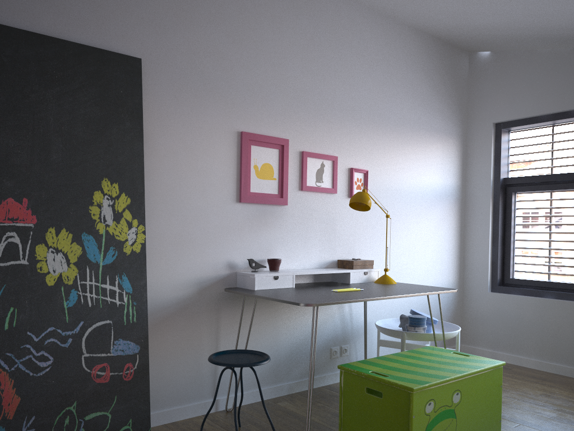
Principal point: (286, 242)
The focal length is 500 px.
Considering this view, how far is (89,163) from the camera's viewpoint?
2441 mm

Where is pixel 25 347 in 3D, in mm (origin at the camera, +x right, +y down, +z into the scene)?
(-1164, 463, 2209)

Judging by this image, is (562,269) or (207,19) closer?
(207,19)

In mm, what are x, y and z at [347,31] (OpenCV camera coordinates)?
(448, -1554, 3656)

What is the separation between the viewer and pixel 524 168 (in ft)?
14.5

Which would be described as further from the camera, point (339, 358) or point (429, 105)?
point (429, 105)

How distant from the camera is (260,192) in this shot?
3194 millimetres

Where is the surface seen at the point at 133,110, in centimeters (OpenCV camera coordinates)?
(-81, -69, 260)

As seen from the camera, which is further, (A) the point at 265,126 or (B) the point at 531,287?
(B) the point at 531,287

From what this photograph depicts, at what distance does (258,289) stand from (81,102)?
4.54ft

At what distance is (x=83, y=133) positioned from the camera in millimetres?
2434

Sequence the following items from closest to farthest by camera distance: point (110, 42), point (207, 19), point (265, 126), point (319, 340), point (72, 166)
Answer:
point (72, 166) < point (110, 42) < point (207, 19) < point (265, 126) < point (319, 340)

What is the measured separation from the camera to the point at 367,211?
12.6 feet

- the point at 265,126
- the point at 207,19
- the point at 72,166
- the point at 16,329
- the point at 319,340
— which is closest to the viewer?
the point at 16,329

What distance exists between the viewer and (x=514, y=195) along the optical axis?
4.48 m

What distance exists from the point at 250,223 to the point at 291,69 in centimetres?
108

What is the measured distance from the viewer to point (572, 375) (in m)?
3.93

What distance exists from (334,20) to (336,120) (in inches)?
28.1

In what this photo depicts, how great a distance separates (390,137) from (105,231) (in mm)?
2444

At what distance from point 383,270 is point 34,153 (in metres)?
2.64

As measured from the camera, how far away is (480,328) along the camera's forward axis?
15.0ft

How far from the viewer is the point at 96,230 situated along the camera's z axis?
244cm

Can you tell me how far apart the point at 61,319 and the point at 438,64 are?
3.68 m
